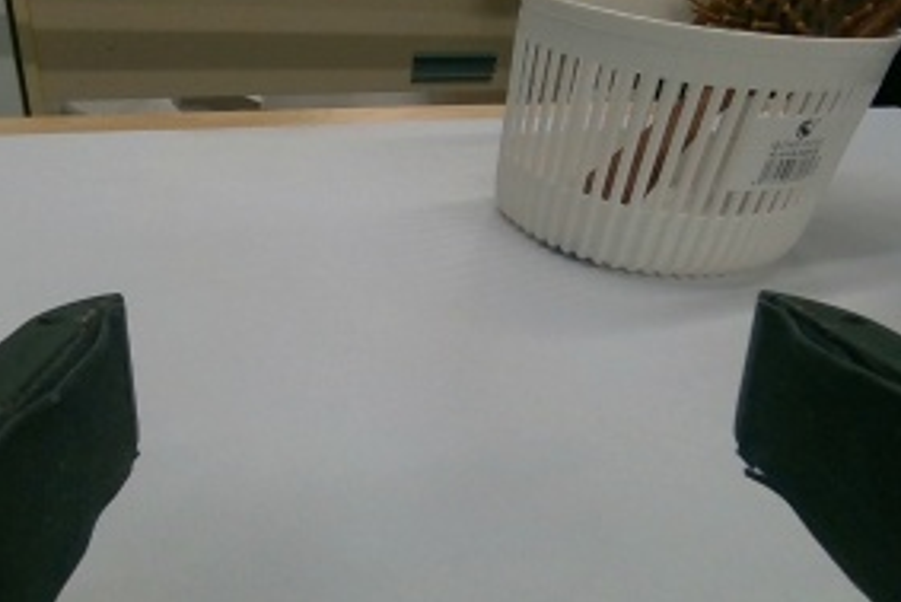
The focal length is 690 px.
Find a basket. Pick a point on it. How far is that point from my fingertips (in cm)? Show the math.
Where the fingertips would meet: pixel (419, 329), depth ≈ 11.4 cm
Basket: pixel (679, 122), depth ≈ 25.6 cm
Ahead = object depth − fingertip depth = 25.6 − 11.4 = 14.2 cm
Right of the fingertips ≈ 10.9 cm
Down from the fingertips ≈ -6.7 cm
Distance = √(ahead² + right² + down²) = √(14.2² + 10.9² + (-6.7)²) = 19.1 cm
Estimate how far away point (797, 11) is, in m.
0.30
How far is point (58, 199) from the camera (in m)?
0.31
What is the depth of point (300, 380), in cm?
21.6
